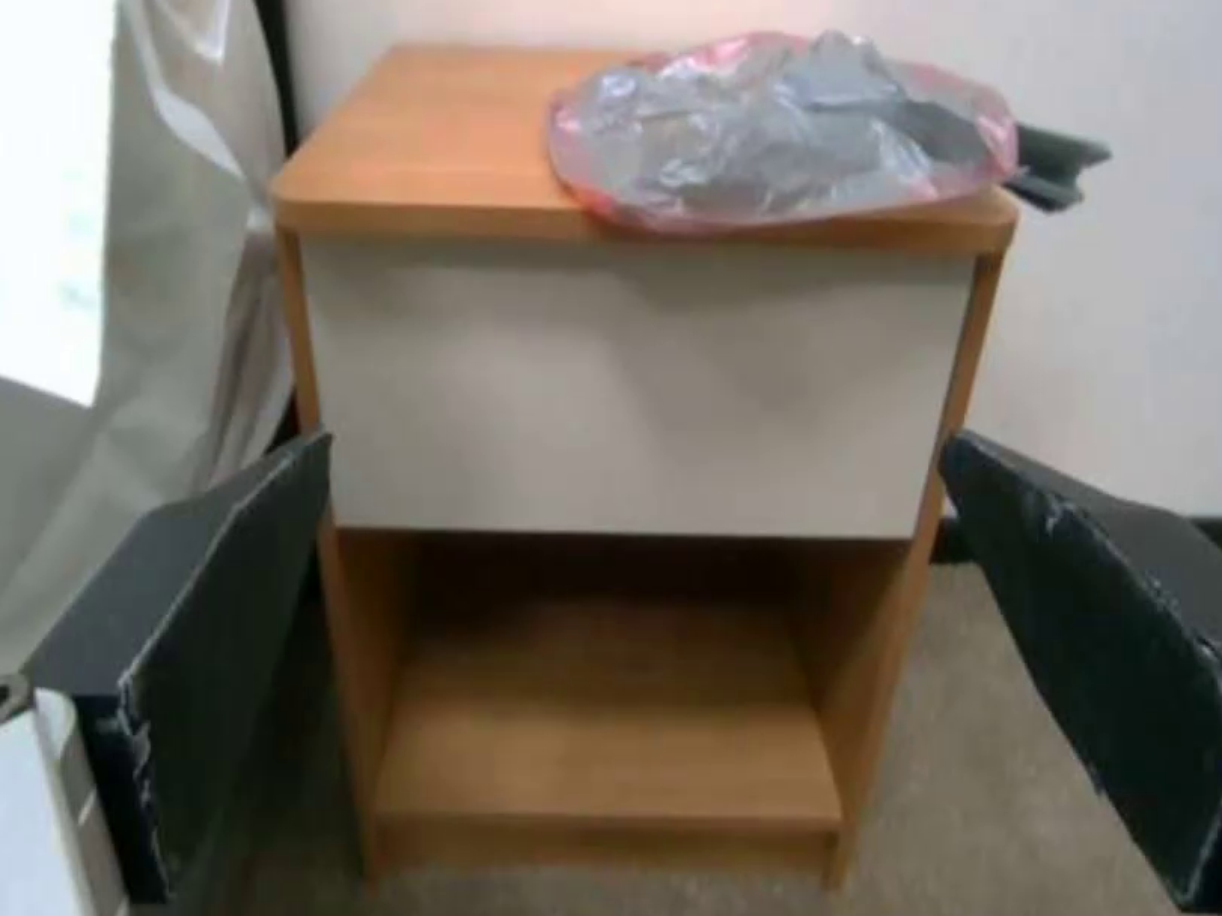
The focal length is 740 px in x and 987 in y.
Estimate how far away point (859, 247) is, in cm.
36.6
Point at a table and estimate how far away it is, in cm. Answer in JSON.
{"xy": [448, 134], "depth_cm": 44.9}
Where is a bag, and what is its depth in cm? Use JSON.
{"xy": [778, 134], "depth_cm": 35.7}
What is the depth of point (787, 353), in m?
0.409
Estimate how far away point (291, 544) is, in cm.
11.0
